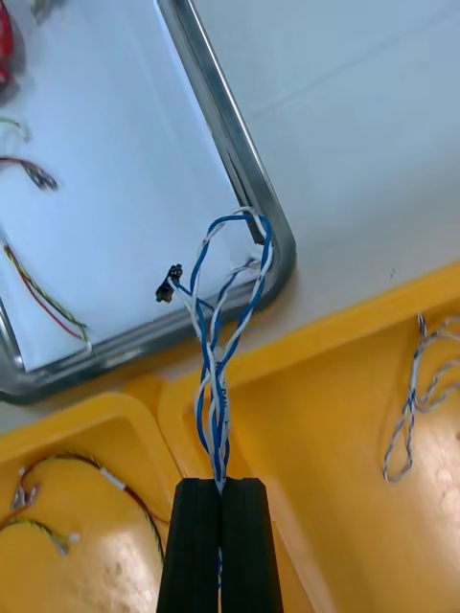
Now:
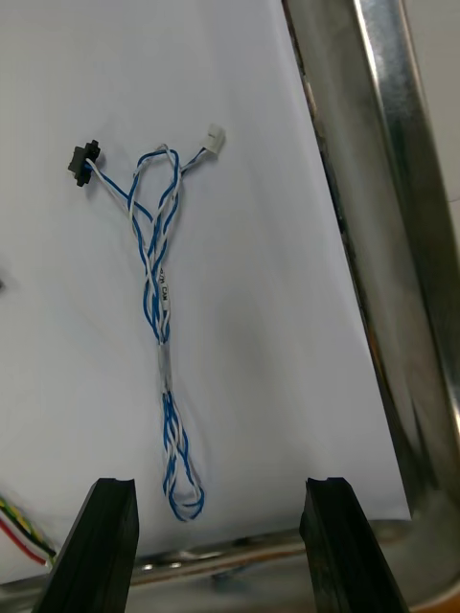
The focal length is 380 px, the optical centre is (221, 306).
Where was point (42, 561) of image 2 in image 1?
[79, 337]
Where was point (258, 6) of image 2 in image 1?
[160, 38]
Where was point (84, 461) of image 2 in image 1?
[98, 272]
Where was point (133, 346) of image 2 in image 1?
[119, 203]
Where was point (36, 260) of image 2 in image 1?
[71, 167]
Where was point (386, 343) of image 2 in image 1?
[236, 179]
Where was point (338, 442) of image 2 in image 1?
[224, 239]
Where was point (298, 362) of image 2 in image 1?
[198, 198]
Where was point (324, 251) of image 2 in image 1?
[202, 141]
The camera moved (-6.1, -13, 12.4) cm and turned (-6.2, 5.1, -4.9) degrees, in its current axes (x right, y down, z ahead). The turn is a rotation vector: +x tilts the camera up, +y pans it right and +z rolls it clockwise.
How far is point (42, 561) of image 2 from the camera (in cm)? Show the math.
Match in image 1: (79, 337)
Lens distortion: too large to triangulate
Estimated depth ≈ 16.6 cm
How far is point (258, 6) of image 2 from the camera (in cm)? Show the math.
Match in image 1: (160, 38)
Lens distortion: too large to triangulate
Estimated depth ≈ 11.7 cm
